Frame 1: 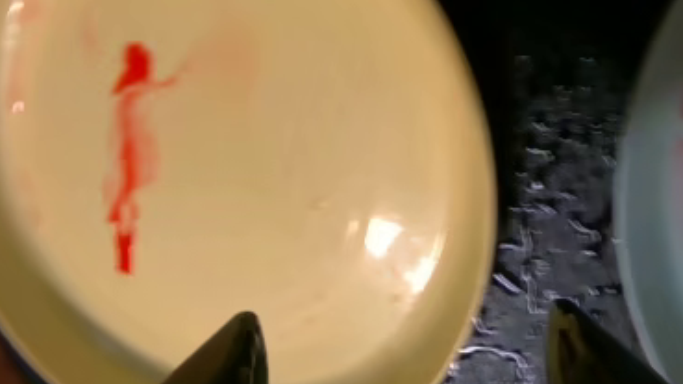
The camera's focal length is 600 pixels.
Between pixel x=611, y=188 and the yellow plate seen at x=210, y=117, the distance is eleven centimetres.
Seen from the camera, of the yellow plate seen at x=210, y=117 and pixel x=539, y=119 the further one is the yellow plate seen at x=210, y=117.
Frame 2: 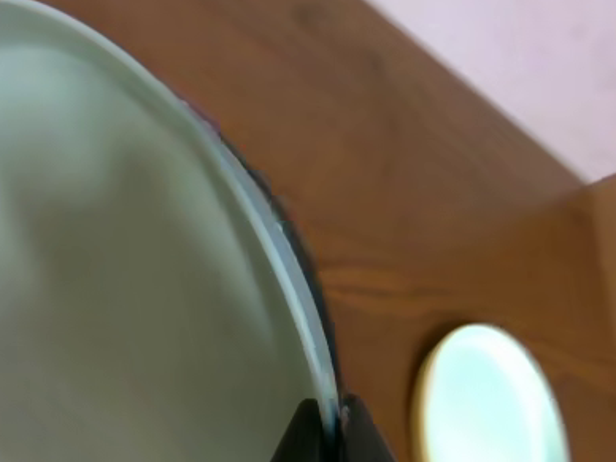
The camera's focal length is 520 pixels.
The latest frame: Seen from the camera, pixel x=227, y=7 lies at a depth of forty-three centimetres.
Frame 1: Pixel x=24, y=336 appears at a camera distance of twenty-two centimetres.
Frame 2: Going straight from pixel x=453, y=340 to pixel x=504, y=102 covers thirty-nine centimetres.
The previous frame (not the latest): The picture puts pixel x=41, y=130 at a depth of twenty centimetres.
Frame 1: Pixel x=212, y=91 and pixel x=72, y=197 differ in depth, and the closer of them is pixel x=212, y=91.
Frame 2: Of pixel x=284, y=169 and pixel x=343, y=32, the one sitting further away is pixel x=343, y=32.
